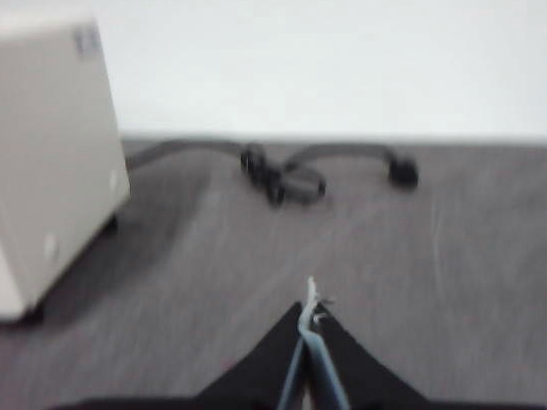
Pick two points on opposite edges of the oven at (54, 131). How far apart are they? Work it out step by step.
Actual size: about 18.9 cm
Opposite edges: (54, 21), (54, 284)
Size in the image = 284 - 21 = 263 px
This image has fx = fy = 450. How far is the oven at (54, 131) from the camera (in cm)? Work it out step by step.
Depth = focal length * actual size / size in the image = 450 * 18.9 / 263 = 32.3 cm
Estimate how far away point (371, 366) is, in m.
0.091
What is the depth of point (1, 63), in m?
0.268
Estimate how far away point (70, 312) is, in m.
0.346
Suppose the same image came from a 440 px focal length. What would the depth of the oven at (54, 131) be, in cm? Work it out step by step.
Depth = focal length * actual size / size in the image = 440 * 18.9 / 263 = 31.6 cm
